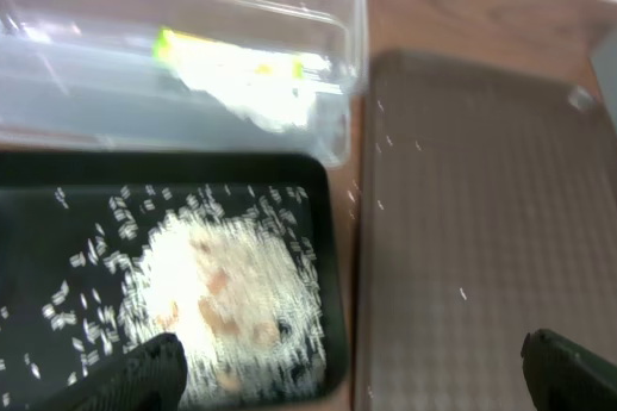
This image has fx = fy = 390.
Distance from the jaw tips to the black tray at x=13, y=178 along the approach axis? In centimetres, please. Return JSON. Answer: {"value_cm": 19.9}
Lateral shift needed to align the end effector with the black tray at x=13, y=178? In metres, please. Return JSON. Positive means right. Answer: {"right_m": -0.253}
